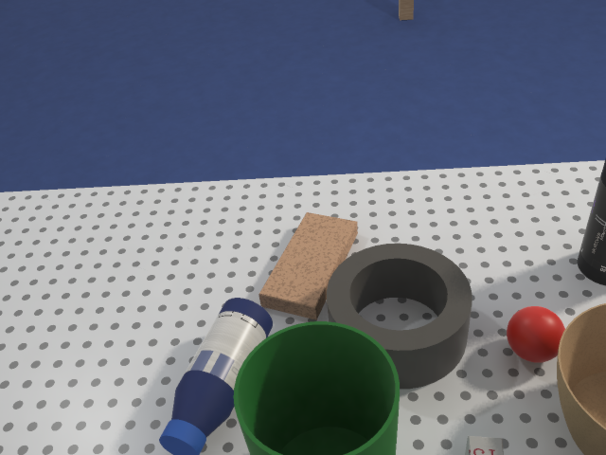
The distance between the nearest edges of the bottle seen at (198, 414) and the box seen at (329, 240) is 1 inch.
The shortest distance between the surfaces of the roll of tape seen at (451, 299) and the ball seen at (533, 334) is 1 inch.
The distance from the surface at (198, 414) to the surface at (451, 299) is 8 inches.
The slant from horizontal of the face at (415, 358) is 90 degrees.
